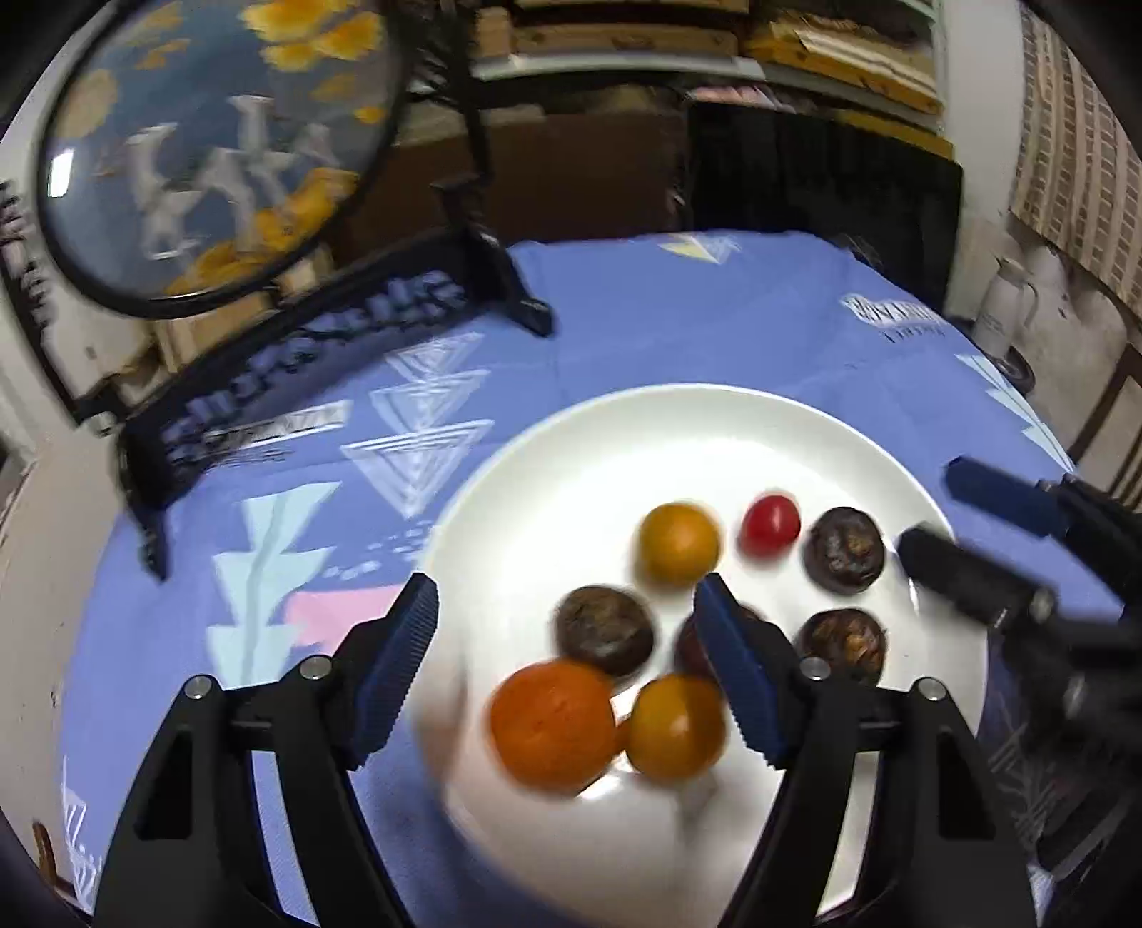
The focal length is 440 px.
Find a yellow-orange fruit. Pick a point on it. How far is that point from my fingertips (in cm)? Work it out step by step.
Where the fingertips would meet: at (564, 584), depth ~ 13.1 cm
Yellow-orange fruit: at (679, 547), depth ~ 16.3 cm
Forward = object depth - fingertip depth = 16.3 - 13.1 = 3.2 cm
Right of the fingertips ~ 4.4 cm
Down from the fingertips ~ -0.5 cm
Distance = sqrt(forward**2 + right**2 + down**2) = sqrt(3.2**2 + 4.4**2 + (-0.5)**2) = 5.5 cm
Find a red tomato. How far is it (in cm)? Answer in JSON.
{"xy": [769, 525], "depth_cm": 17.7}
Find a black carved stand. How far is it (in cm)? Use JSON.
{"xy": [345, 319], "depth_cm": 30.4}
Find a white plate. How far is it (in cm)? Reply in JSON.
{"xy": [714, 429], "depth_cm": 23.0}
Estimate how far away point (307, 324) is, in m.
0.284
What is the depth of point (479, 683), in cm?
15.6
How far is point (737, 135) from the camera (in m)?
1.753
